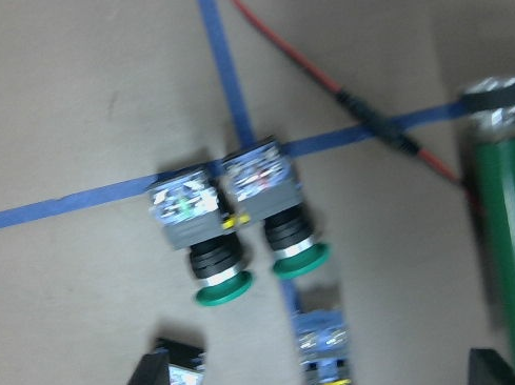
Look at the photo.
Query: The black connector @ column 380, row 124 is on the left or the right of the end effector? Answer in a sentence.
Result: Relative to the end effector, the black connector @ column 380, row 124 falls on the right.
Query: How far ahead, along the approach direction, is the black connector @ column 380, row 124 from the gripper fingers? Answer in a sentence.
Result: For the fingertips to be even with the black connector @ column 380, row 124, the arm must advance 136 mm.
Query: Does pointing the jaws straight at the black connector @ column 380, row 124 require an upward or a downward shift in the gripper camera image? Answer in a sentence.
Result: For pointing at the black connector @ column 380, row 124, the required shift in the wrist image is up.
